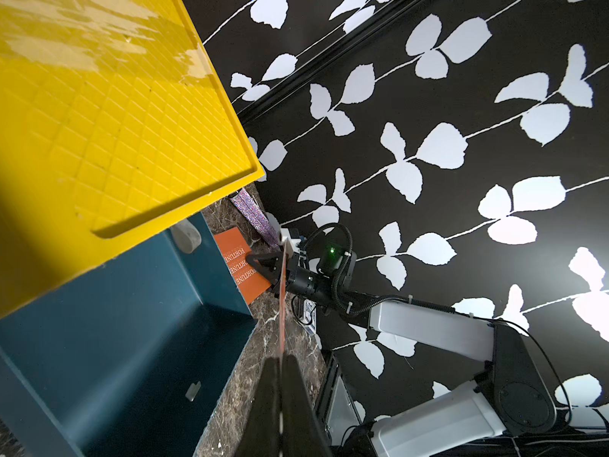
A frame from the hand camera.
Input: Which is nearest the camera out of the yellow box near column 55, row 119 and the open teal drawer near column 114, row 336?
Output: the yellow box
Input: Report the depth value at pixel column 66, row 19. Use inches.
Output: ~3.9 in
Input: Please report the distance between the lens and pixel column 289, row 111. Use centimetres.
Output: ~74.8 cm
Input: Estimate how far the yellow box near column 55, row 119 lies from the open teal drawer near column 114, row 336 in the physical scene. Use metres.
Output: ~0.194 m
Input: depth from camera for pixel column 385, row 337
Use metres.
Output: ~0.765 m
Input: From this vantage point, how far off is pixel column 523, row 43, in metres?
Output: ~0.589 m
